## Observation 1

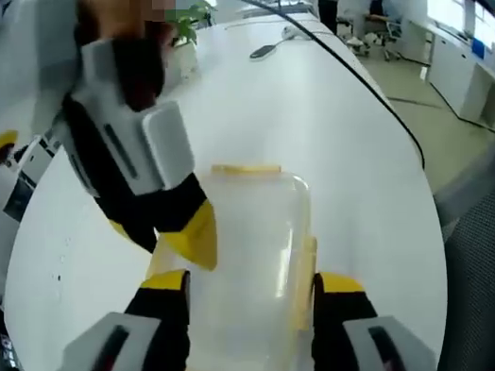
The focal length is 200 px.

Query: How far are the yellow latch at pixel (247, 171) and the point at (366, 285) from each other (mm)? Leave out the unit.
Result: 163
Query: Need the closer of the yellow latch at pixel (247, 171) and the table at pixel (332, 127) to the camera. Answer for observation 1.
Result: yellow latch
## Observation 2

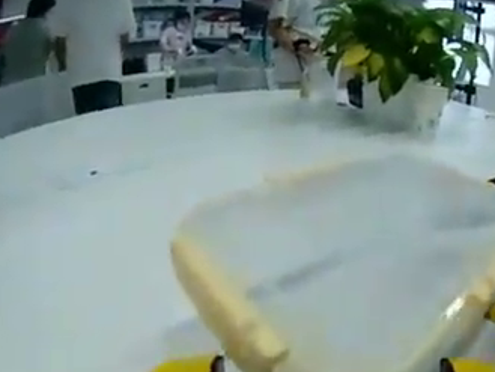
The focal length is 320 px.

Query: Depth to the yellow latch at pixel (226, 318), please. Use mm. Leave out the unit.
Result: 96
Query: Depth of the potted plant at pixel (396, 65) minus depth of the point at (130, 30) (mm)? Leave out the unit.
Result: -1418
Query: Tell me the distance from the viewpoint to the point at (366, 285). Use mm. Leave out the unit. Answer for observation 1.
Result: 150
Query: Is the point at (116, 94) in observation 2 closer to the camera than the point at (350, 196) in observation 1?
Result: No
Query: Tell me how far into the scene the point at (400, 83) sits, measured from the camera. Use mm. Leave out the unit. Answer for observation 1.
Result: 1785
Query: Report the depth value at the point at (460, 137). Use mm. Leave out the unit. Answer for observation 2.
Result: 581
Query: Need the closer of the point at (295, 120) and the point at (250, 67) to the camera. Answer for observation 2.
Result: point at (295, 120)
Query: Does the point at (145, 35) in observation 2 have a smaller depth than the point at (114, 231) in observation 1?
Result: No
